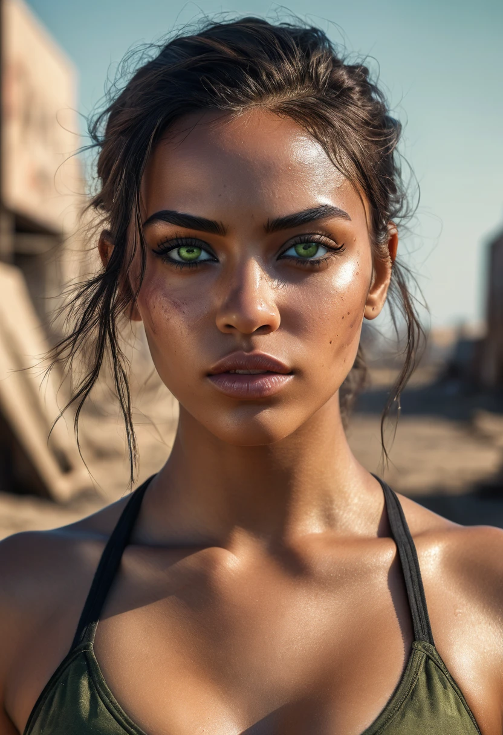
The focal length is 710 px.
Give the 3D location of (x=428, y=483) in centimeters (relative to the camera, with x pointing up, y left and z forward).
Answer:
(-139, -212, 850)

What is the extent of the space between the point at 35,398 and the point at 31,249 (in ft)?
29.7

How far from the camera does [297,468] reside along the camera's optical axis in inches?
62.1

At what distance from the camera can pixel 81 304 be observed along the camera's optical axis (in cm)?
162

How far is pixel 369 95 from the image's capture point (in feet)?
5.44

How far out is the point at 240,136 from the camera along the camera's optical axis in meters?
1.40

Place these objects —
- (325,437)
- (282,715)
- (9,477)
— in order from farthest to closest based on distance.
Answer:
(9,477) > (325,437) > (282,715)

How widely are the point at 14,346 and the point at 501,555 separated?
6.57m

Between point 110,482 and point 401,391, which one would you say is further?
point 110,482

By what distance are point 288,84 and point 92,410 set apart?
35.2 ft

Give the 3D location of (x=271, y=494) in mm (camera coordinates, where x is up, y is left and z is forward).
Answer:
(-282, -45, 1575)

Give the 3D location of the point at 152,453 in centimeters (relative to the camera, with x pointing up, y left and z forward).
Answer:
(-119, 137, 979)

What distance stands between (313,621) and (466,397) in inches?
679

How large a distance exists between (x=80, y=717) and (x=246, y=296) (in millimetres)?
817

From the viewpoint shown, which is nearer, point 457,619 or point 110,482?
point 457,619

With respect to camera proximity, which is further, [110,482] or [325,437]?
[110,482]

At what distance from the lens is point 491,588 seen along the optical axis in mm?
1462

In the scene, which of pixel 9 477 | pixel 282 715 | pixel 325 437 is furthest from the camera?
pixel 9 477

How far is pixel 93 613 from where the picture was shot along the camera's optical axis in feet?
4.67

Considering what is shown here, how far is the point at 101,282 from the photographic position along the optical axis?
61.5 inches

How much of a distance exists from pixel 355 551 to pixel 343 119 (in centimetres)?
93

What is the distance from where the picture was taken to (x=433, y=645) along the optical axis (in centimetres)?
135

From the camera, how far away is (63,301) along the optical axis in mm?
1812
